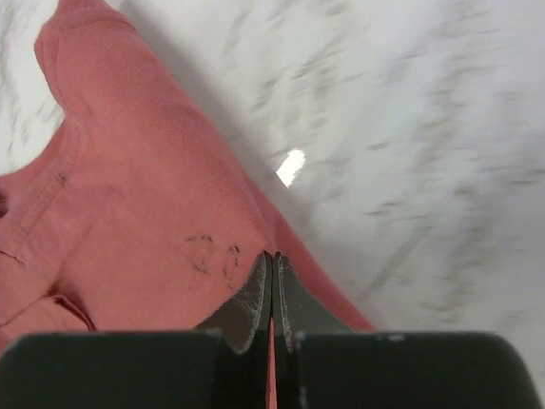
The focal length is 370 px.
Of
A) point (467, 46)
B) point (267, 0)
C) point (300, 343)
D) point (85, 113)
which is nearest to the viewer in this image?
point (300, 343)

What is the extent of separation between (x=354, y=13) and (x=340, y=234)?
0.294ft

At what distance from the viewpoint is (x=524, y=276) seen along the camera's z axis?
0.134m

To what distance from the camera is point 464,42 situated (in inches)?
5.31

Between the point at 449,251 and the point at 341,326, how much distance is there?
0.274 feet

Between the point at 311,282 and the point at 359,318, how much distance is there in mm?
25

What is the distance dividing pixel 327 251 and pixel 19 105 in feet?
0.666

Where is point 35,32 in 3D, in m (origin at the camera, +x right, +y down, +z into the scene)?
(-0.135, -0.098, 0.213)

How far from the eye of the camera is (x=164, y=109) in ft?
0.537

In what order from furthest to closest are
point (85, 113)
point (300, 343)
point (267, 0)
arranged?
point (85, 113)
point (267, 0)
point (300, 343)

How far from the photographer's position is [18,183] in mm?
223

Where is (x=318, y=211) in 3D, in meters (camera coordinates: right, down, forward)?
(0.020, 0.003, 0.161)

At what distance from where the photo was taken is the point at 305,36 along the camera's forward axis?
6.16 inches

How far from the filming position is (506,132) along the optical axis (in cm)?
13.2

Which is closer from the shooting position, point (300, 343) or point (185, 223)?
point (300, 343)

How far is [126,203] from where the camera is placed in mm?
190

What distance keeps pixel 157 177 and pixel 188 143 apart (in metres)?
0.027

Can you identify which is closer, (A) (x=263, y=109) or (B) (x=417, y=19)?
(B) (x=417, y=19)

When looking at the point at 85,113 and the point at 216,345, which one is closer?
the point at 216,345

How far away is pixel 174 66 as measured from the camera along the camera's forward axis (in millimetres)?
182

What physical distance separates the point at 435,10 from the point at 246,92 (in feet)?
0.267

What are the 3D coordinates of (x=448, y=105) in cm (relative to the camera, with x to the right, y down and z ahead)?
(6.6, -3.7, 13.9)

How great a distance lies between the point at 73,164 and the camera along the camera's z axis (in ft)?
0.653
